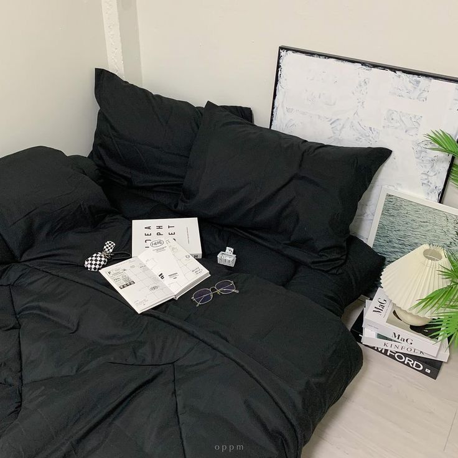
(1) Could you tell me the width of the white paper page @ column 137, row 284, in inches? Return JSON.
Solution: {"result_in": 4.7}
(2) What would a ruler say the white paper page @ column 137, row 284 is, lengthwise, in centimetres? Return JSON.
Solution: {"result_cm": 20.7}
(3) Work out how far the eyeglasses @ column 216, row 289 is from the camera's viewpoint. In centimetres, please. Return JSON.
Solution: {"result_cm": 221.1}
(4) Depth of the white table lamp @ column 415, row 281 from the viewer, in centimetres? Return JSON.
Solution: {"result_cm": 222.2}
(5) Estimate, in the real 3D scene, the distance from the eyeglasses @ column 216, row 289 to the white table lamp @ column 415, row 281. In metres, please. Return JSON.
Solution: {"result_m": 0.604}
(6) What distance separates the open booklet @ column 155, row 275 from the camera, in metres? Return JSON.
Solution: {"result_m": 2.254}
